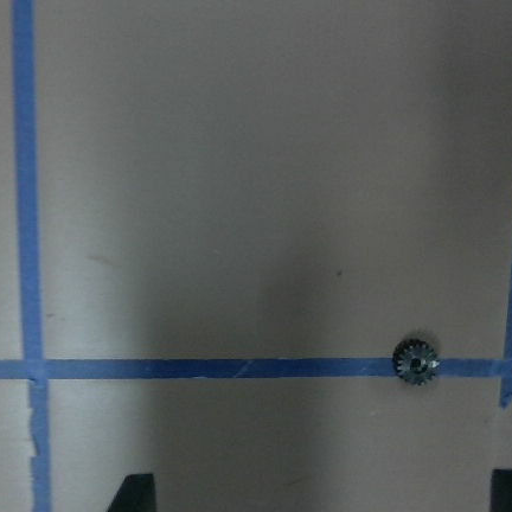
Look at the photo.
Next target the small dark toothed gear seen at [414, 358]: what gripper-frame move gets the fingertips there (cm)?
Roughly 5.7 cm to the right, 0.6 cm up and 12.5 cm forward.
